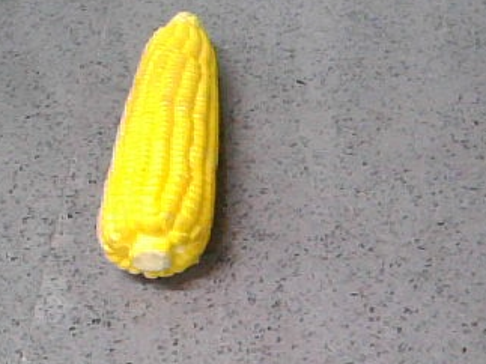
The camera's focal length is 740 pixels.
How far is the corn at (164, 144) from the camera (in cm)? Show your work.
Actual span ≈ 4.8 cm
Opposite edges: (116, 135), (217, 154)
Apparent span = √((217 − 116)² + (154 − 135)²) = 103 px
Distance = focal length × actual span ÷ apparent span = 740 × 4.8 ÷ 103 = 34.5 cm
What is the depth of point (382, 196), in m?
0.37
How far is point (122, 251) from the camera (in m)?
0.32
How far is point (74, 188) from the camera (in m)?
0.38
